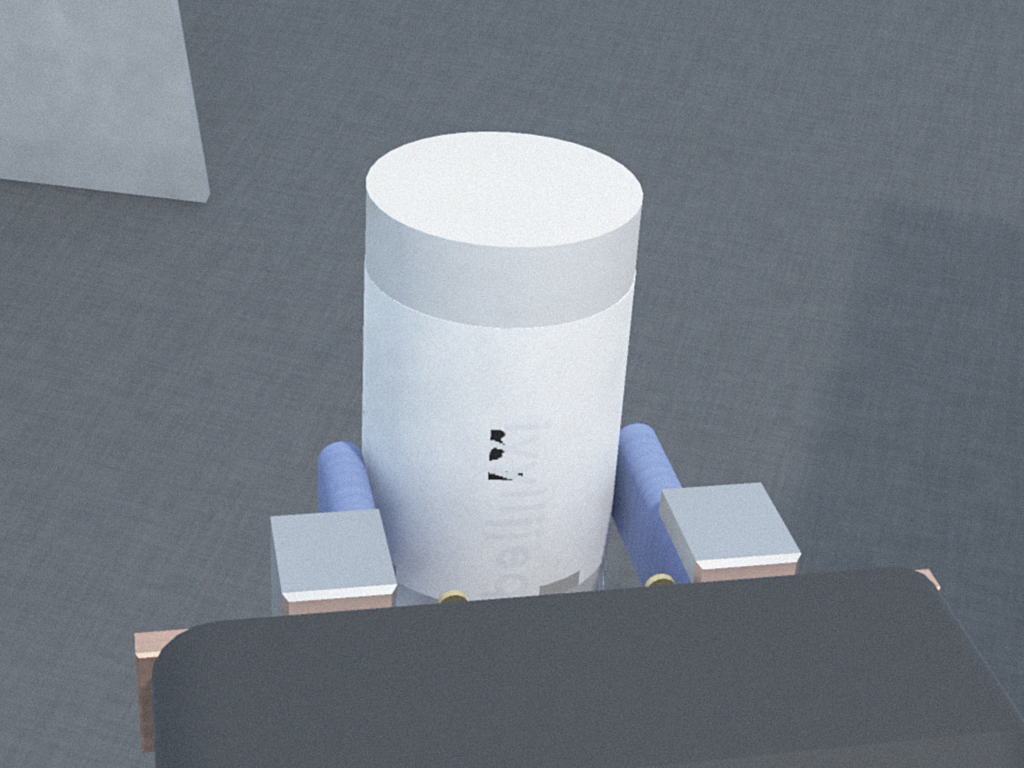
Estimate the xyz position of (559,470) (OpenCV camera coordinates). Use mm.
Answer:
(8, 15, 316)

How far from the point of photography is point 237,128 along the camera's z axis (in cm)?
179.0

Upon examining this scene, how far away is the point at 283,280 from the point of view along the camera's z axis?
1637 mm

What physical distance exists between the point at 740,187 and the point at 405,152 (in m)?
1.427

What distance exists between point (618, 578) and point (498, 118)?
58.3 centimetres

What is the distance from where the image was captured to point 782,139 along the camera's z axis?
177.1 cm

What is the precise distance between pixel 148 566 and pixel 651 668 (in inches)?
46.86

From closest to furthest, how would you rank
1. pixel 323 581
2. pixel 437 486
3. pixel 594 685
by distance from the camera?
pixel 594 685, pixel 323 581, pixel 437 486

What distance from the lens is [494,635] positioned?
0.889 feet

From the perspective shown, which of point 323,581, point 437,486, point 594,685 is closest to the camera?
point 594,685

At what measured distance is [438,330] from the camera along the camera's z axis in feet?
0.988

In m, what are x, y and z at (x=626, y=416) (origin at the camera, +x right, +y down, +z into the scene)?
(0.096, 0.027, 1.518)

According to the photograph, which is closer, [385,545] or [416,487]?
[385,545]

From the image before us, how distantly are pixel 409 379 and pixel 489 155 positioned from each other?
0.145 ft

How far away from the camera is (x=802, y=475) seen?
1471 mm

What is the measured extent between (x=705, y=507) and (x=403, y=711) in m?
0.079

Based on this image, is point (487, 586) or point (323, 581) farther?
point (487, 586)

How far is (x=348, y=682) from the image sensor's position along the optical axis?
26.0 centimetres

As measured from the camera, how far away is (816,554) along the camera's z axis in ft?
4.643

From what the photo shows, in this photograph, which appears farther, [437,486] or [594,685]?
[437,486]

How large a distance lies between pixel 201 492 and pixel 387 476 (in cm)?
116.6

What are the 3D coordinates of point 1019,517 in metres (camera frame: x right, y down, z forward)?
(0.405, 0.107, 1.439)

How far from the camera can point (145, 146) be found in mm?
1670
